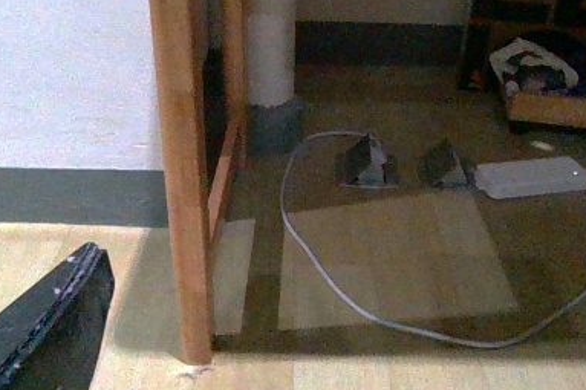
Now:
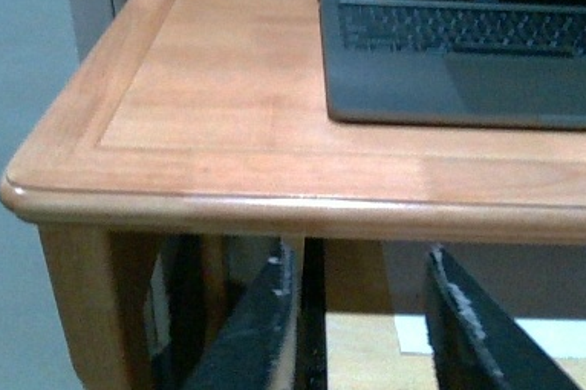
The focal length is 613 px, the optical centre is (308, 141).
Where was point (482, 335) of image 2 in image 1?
on the gripper
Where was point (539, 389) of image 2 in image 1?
on the gripper
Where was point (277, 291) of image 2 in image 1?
on the gripper
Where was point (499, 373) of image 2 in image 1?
on the gripper
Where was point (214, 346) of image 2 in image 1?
on the gripper
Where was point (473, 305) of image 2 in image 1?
on the gripper
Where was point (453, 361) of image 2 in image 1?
on the gripper
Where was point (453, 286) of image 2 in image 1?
on the gripper
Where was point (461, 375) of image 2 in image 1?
on the gripper
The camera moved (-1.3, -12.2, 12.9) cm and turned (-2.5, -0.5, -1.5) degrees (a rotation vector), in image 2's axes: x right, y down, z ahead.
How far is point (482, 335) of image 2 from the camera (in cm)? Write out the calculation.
Same point in image 1: it moves with the camera, so can't triangulate
Estimated depth ≈ 7.6 cm
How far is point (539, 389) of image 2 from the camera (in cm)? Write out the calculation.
Same point in image 1: it moves with the camera, so can't triangulate
Estimated depth ≈ 6.8 cm
